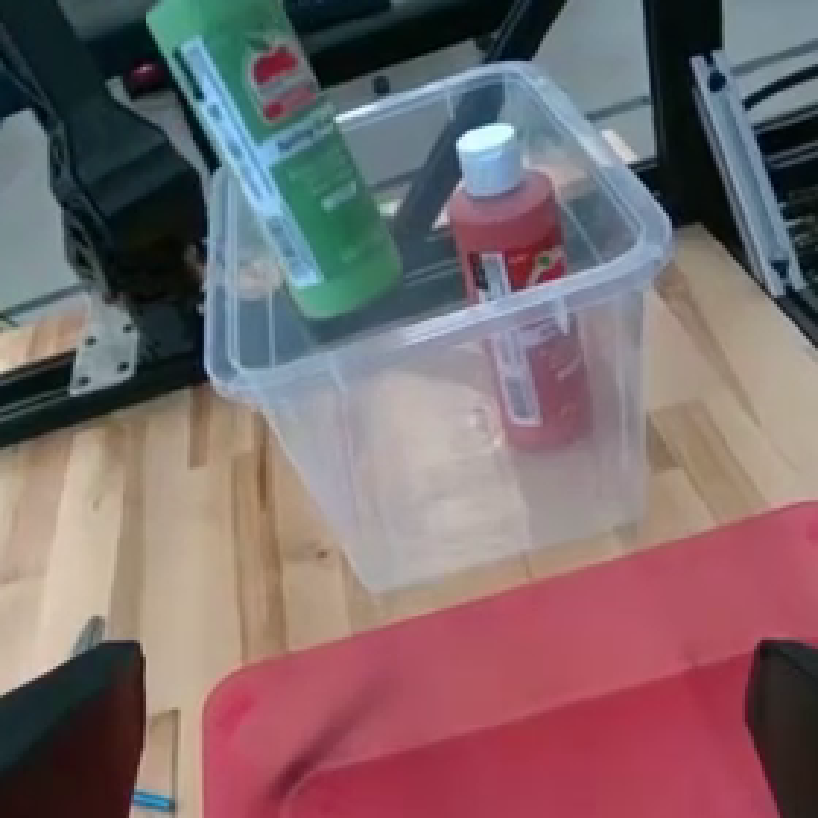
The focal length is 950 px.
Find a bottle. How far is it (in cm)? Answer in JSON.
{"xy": [223, 33], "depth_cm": 34.5}
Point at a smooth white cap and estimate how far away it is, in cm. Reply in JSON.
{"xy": [489, 150], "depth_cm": 41.6}
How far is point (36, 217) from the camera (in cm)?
335.1
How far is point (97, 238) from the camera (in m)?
0.591
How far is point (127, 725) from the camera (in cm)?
10.1
